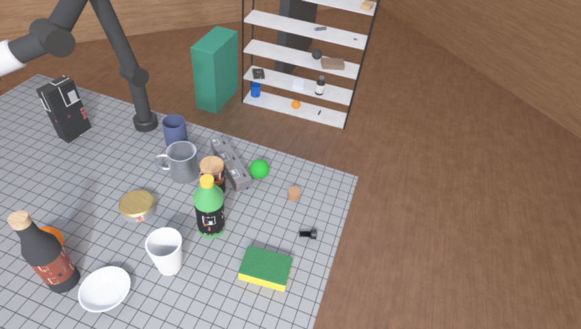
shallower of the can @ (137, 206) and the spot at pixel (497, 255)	can @ (137, 206)
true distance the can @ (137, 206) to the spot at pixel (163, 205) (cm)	7
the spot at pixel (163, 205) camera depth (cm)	94
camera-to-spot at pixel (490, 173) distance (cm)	224
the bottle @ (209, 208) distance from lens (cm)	79
